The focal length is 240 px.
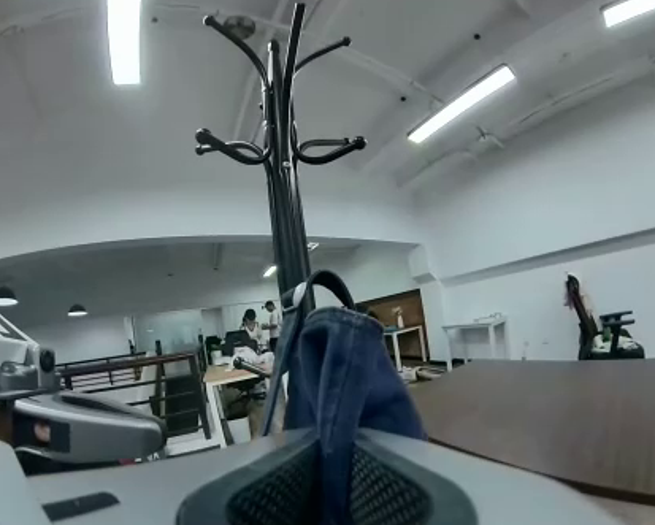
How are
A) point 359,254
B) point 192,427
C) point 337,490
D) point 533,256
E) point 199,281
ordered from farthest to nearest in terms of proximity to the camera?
point 359,254 → point 199,281 → point 533,256 → point 192,427 → point 337,490

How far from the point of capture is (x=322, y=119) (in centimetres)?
282.0

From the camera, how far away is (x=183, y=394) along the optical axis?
1948 mm

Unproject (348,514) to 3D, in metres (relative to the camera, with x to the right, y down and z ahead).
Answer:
(0.009, 0.114, 0.071)

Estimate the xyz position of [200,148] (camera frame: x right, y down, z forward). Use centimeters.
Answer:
(-26.7, -25.4, 47.5)

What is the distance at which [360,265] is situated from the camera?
531.9 centimetres

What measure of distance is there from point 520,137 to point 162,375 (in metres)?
5.108

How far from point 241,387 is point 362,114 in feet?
13.105

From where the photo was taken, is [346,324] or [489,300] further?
[489,300]

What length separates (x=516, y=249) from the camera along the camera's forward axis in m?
2.712

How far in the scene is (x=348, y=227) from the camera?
3361 mm

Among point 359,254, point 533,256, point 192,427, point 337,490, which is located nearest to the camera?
point 337,490

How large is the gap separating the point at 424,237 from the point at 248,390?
3.817 meters

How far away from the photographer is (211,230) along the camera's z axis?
244.9 cm

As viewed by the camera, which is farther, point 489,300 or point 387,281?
point 387,281

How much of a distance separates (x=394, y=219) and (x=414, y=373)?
244.8cm

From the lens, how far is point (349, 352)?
93 millimetres

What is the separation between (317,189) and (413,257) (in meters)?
2.103

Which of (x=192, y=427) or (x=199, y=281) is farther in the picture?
(x=199, y=281)

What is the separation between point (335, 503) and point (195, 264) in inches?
206.96

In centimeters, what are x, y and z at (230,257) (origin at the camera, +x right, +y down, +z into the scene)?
(-203.4, -14.5, 490.6)

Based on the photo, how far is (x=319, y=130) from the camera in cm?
299.0

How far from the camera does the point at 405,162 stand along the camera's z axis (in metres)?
3.688
